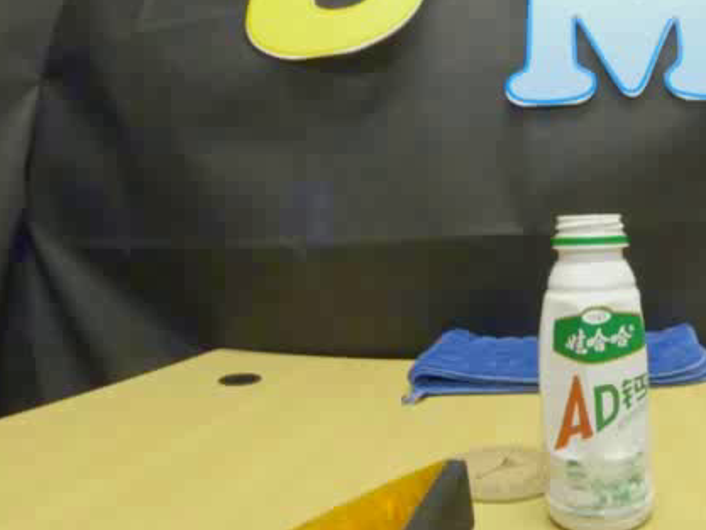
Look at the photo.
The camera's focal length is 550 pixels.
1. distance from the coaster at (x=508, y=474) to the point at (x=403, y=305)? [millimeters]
368
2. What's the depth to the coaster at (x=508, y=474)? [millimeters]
353
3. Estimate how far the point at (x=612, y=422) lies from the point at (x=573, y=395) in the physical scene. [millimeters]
26
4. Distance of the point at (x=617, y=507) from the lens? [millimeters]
244
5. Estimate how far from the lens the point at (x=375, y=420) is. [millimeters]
513
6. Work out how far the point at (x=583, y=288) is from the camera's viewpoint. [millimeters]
238
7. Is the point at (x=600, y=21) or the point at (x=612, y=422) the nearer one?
point at (x=612, y=422)
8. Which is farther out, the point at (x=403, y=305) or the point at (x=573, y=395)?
point at (x=403, y=305)
